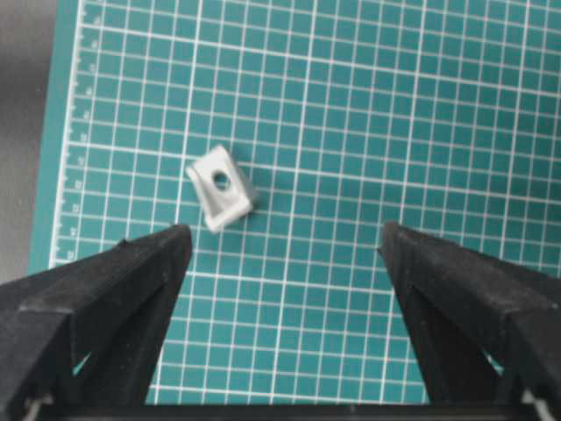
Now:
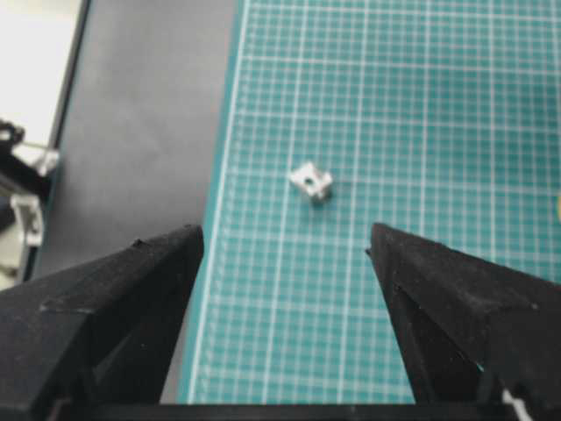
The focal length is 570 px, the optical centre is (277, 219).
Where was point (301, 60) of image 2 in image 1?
out of view
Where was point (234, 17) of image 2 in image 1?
out of view
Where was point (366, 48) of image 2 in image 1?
out of view
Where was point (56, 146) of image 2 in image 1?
out of view
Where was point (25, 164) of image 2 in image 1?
out of view
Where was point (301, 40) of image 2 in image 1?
out of view
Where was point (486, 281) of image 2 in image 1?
on the gripper
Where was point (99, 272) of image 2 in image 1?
on the gripper
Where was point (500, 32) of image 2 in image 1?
out of view
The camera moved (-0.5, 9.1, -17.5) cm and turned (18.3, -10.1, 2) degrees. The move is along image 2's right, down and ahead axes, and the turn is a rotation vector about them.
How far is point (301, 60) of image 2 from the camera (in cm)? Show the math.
Same point in image 1: out of view, so can't triangulate
Estimated depth ≈ 42.8 cm
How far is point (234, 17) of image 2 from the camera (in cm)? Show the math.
Same point in image 1: out of view, so can't triangulate
Estimated depth ≈ 44.4 cm
